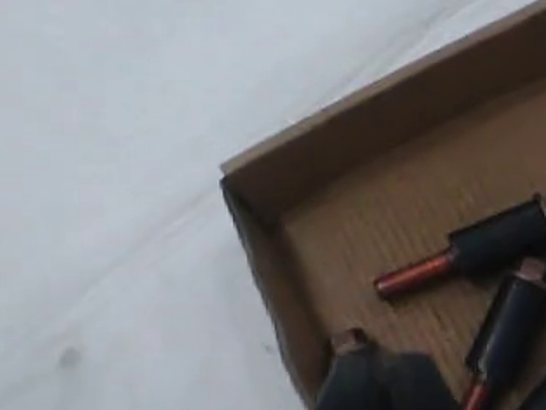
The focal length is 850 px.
### Which is closest to the camera between the point at <0, 238> and the point at <484, 337>?
point at <484, 337>

### How far back from the lens is the point at <7, 251>? Measure in m. Just the number.
0.366

### Estimate the real-world distance between the point at <428, 99> and the point at <7, 251>. Measure in m. Just the number.
0.183

### Along the viewing direction, how far away is the point at <228, 141>? Measure in m. Just the number.
0.355

### Taking 0.2 m as the threshold, is the point at <174, 311> beyond it from the camera? (Y/N)
Y

